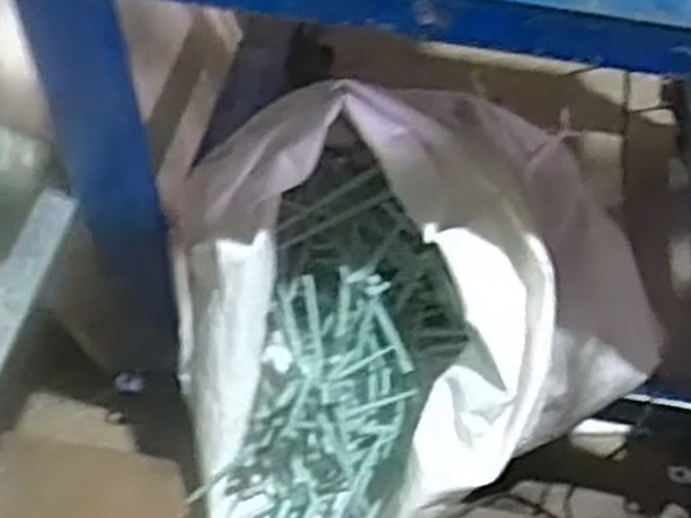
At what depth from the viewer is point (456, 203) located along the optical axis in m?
0.771

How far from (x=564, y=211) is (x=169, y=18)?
0.594m

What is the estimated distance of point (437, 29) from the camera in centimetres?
60.7

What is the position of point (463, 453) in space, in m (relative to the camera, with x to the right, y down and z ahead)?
(0.093, 0.150, 0.782)

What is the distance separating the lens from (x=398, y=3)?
1.978 ft

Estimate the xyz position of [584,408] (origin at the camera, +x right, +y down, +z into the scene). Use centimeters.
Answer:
(21.5, 13.3, 88.8)

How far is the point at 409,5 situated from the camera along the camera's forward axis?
0.602 m

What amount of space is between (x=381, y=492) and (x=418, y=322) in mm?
150

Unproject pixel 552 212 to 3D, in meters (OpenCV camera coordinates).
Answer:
(0.186, -0.042, 0.887)

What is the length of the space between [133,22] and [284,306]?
1.675ft

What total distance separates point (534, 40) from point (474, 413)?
31.0 centimetres

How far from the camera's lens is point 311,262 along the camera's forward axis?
2.980 feet

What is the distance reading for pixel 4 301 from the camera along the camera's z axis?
2.528 ft

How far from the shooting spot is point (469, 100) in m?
0.924

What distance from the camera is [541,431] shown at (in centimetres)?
86.1

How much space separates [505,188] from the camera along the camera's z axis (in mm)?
788

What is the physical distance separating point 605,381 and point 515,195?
20.9 centimetres
